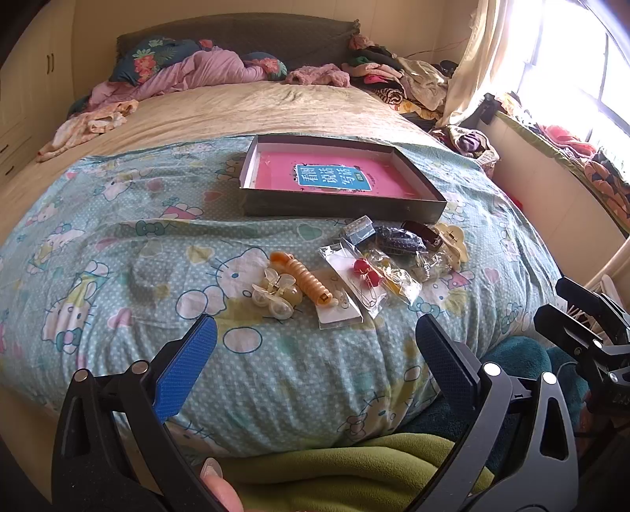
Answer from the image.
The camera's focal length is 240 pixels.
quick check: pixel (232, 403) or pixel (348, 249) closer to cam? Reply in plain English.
Pixel (232, 403) is in front.
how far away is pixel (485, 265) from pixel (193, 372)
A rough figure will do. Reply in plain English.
Roughly 37 centimeters in a straight line.
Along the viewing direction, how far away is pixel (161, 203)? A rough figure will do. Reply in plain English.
31 centimeters from the camera.
